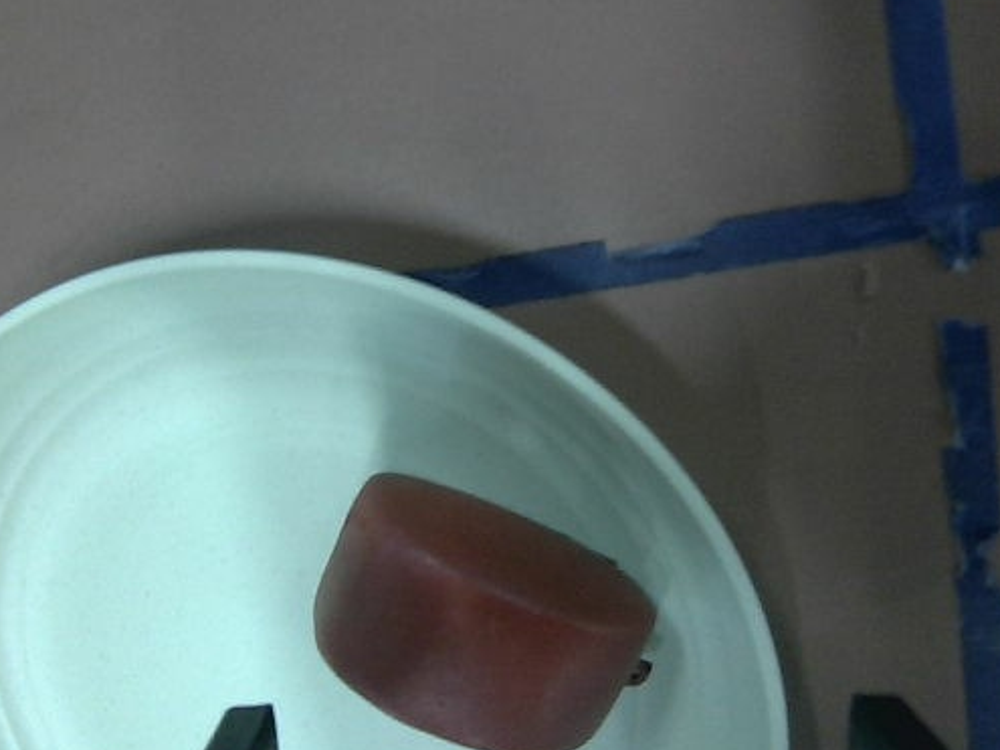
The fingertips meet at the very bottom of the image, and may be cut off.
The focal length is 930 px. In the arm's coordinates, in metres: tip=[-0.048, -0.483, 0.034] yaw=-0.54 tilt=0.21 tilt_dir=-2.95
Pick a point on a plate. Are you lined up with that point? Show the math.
Plate: at (104, 504)
Going straight down, the gripper lands at: (561, 695)
Error right in the picture ≈ -0.107 m
Error up in the picture ≈ 0.019 m
Picture right, in the arm's axes = (cos(yaw), sin(yaw)) = (cos(-0.54), sin(-0.54)) = (0.858, -0.514)
Picture up, in the arm's axes = (-sin(yaw), cos(yaw)) = (0.514, 0.858)
Move = error right · picture right + error up · picture up = -0.107 · (0.858, -0.514) + 0.019 · (0.514, 0.858) = (-0.082, 0.071) m
New position = tip + move = (-0.048, -0.483) + (-0.082, 0.071) = (-0.130, -0.412) m
Distance to move = √((-0.082)² + 0.071²) = 0.108 m
Lined up (within 0.02 m)? 0.108 ≥ 0.02, so no
